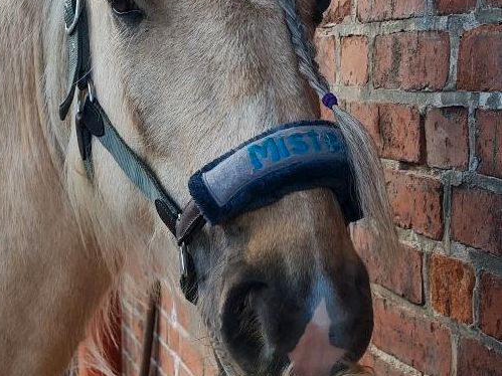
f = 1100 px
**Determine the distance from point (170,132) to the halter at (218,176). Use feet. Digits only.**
0.4

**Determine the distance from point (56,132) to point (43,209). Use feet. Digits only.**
0.4

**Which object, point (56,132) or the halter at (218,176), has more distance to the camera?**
point (56,132)

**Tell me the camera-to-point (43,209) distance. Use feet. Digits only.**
5.1

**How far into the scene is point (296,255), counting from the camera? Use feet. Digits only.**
3.9

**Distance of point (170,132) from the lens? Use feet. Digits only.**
4.4

